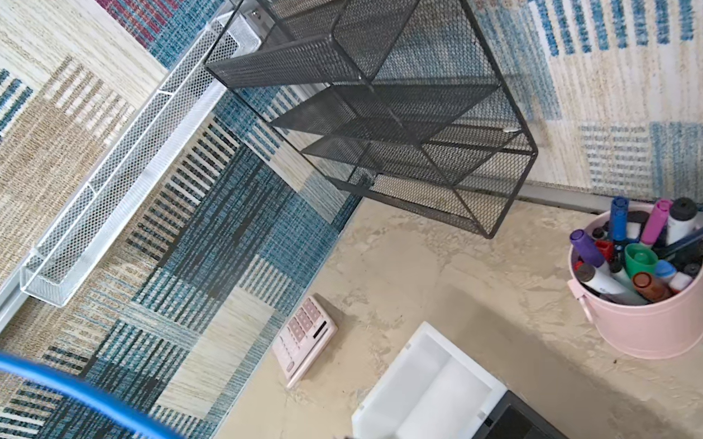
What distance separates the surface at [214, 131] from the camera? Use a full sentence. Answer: In camera coordinates, the surface at [214, 131] has a depth of 0.657 m.
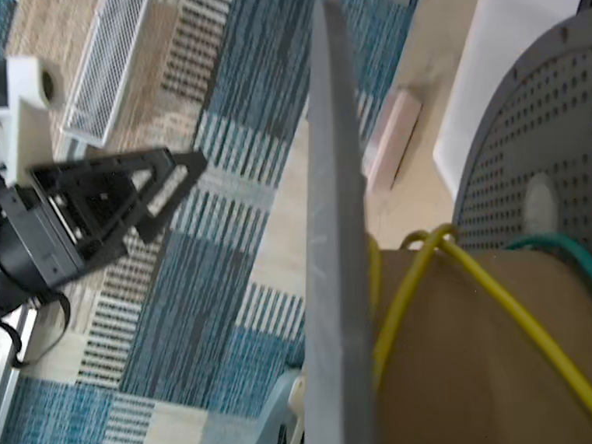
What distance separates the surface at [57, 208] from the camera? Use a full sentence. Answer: In camera coordinates, the surface at [57, 208] has a depth of 0.316 m.
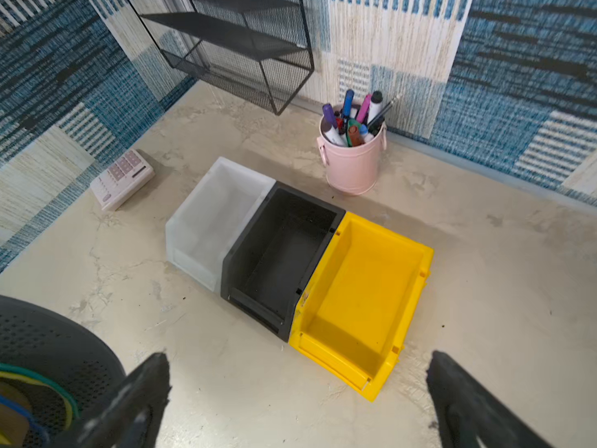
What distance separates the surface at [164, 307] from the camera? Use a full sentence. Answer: In camera coordinates, the surface at [164, 307] has a depth of 0.458 m.
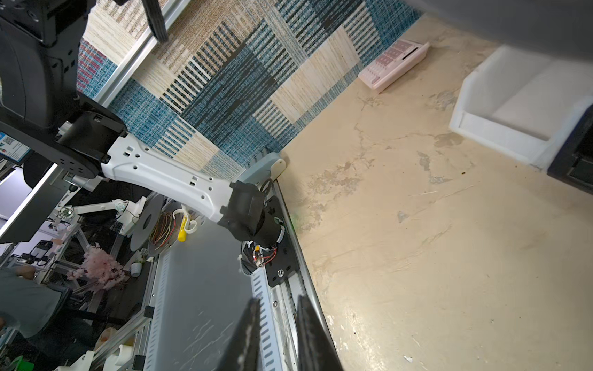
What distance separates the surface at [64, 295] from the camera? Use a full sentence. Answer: In camera coordinates, the surface at [64, 295] has a depth of 1.970 m.
